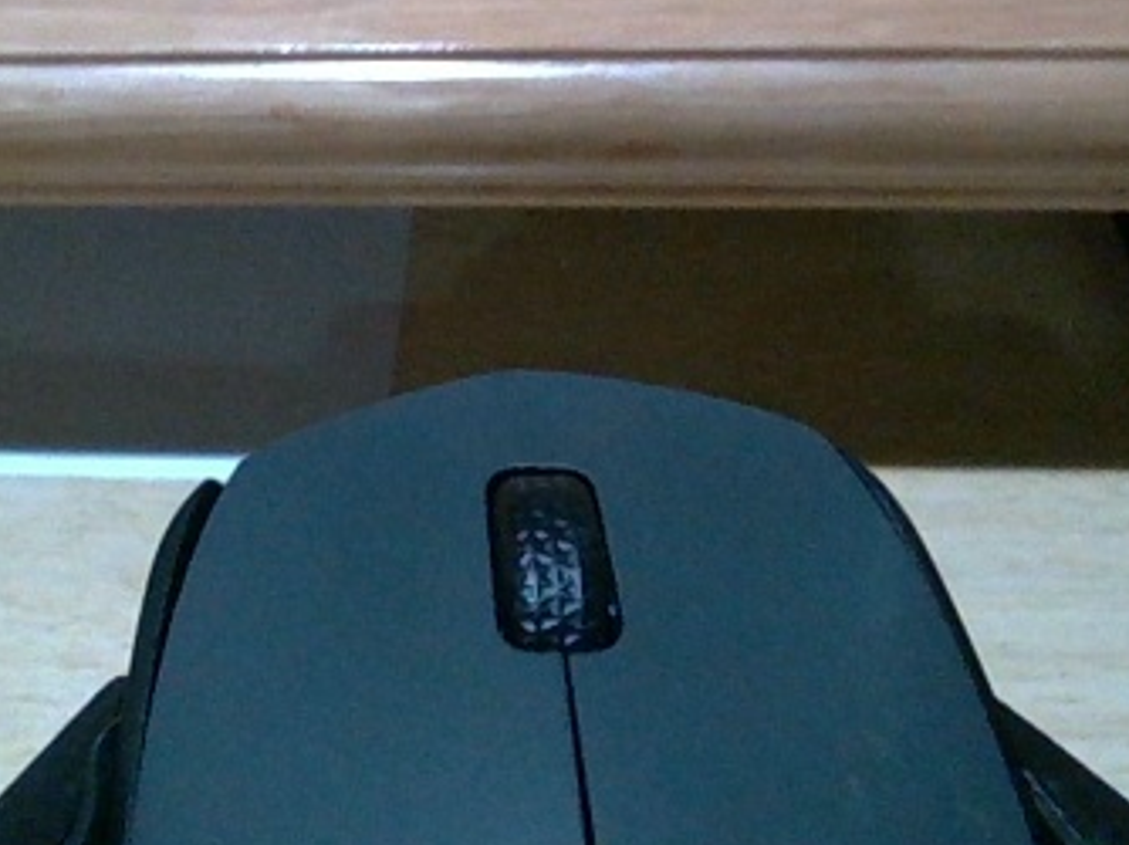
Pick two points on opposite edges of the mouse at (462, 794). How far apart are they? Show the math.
Actual size: about 5.5 cm
Opposite edges: (121, 796), (1016, 791)
Apparent size = sqrt((1016 - 121)^2 + (796 - 791)^2) = 895 px
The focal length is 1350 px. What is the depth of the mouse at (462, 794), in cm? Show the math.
Distance from the camera = focal length * actual size / apparent size = 1350 * 5.5 / 895 = 8.3 cm
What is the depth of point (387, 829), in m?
0.078
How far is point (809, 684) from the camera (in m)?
0.085
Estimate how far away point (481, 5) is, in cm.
17.7
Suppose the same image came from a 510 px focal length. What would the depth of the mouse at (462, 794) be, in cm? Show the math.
Distance from the camera = focal length * actual size / apparent size = 510 * 5.5 / 895 = 3.1 cm
